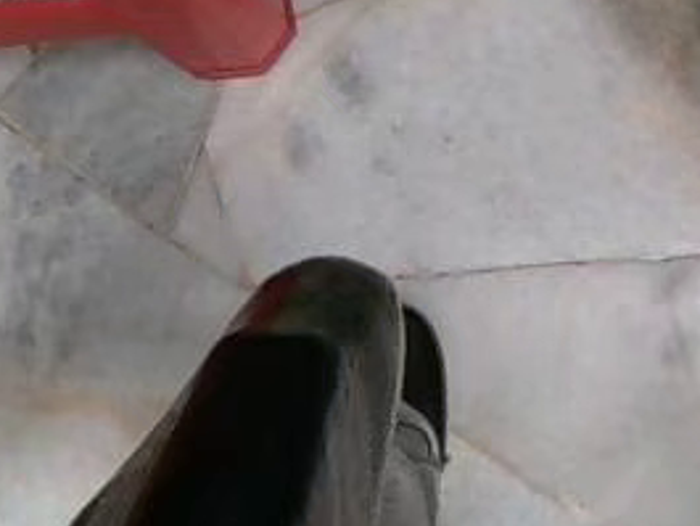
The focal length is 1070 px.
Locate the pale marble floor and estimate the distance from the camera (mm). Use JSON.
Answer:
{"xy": [571, 157], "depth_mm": 621}

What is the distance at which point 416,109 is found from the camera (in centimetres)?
62.8

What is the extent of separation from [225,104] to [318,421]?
580 mm

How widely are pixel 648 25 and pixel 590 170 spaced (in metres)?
0.094

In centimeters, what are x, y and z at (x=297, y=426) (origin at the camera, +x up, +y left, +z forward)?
(-1.1, 0.3, 6.9)

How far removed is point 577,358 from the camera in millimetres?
622

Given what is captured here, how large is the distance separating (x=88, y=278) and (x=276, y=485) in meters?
0.599

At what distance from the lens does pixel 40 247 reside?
647mm

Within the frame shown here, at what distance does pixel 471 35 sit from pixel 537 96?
5.3cm

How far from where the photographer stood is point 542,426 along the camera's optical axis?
2.046ft

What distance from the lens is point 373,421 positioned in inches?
3.44

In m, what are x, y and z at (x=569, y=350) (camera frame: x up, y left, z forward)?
(-0.052, -0.132, 0.622)

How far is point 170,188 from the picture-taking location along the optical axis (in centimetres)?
64.1

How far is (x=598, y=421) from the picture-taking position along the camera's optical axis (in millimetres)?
621

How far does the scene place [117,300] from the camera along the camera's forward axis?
0.644 meters
